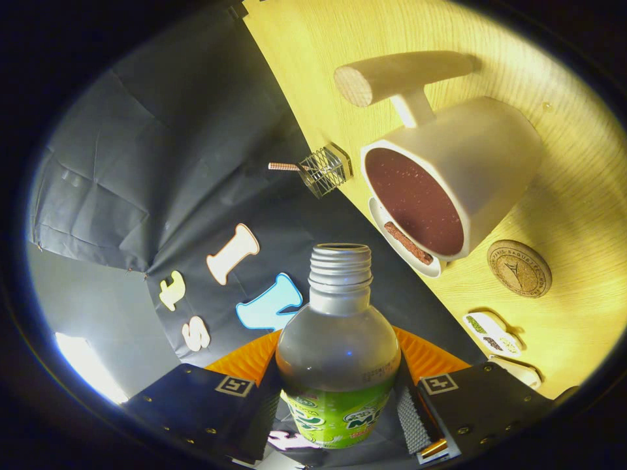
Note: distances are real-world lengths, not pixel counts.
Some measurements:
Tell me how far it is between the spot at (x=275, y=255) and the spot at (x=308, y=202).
25.0 centimetres
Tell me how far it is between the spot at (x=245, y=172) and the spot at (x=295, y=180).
24.2 centimetres
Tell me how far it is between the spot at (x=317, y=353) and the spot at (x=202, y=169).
93.0 centimetres
